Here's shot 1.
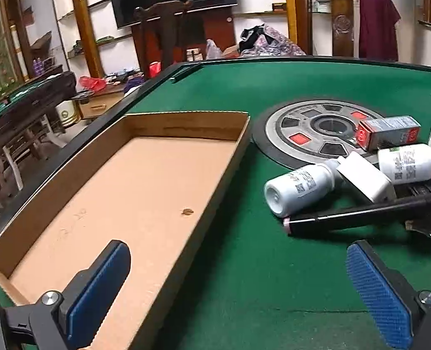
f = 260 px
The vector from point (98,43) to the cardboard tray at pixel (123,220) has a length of 295.0 centimeters.
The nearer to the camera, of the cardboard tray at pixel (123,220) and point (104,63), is the cardboard tray at pixel (123,220).
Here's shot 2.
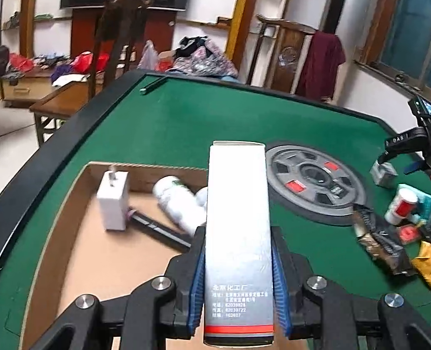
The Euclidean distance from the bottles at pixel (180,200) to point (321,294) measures 21.4 centimeters.
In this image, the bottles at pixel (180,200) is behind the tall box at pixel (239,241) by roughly 17.0 centimeters.
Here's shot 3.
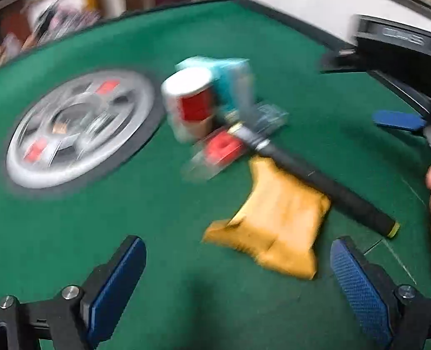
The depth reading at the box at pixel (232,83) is 18.4 centimeters.
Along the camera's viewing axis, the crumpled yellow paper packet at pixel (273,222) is 14.7 centimeters out.
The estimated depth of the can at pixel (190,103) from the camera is 19.3 centimeters.
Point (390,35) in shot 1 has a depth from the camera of 90.6 centimeters.
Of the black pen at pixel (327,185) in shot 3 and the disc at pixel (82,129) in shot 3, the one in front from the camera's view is the black pen.
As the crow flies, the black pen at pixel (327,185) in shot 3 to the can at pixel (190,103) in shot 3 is 12.0 centimeters.
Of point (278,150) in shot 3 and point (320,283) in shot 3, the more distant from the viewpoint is point (278,150) in shot 3.
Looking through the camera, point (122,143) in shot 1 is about 38.1 centimeters away.
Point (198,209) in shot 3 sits 18.3 centimeters from the camera.
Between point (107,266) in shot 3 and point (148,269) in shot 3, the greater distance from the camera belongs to point (148,269) in shot 3.
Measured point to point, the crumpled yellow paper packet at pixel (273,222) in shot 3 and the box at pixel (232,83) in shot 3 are 10.6 centimeters apart.
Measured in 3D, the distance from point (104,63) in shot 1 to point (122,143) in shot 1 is 280.9 centimeters.
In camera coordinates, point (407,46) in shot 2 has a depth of 138.7 centimeters.
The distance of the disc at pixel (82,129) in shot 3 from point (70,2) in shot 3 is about 212.9 centimeters.
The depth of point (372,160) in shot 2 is 52.0 centimeters.
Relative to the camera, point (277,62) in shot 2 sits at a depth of 130.7 centimeters.
